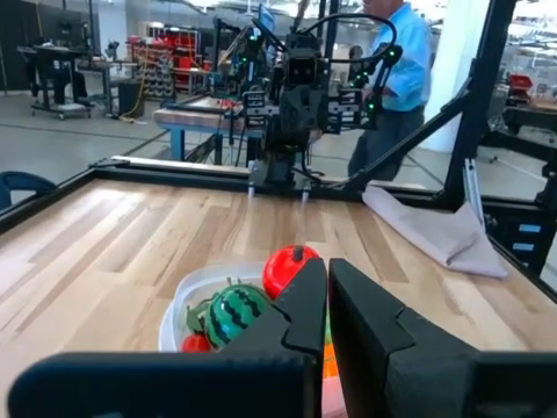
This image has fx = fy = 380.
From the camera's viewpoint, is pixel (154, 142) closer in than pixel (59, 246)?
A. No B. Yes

A

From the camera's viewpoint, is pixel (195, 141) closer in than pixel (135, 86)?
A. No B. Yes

B

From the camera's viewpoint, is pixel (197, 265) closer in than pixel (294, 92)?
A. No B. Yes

B

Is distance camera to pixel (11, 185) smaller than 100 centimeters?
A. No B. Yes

B

